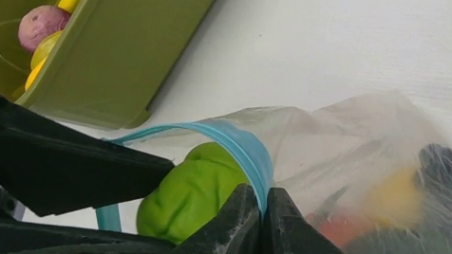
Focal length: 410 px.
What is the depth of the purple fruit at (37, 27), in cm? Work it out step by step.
Real size ≈ 6.9 cm
Endpoints: (20, 40), (61, 9)
Size in the image = √((61 - 20)² + (40 - 9)²) = 51 px
Depth = focal length × real size / size in the image = 410 × 6.9 / 51 = 55.5 cm
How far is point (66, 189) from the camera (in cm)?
19.1
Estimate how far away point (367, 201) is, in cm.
34.7
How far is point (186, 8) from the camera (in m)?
0.483
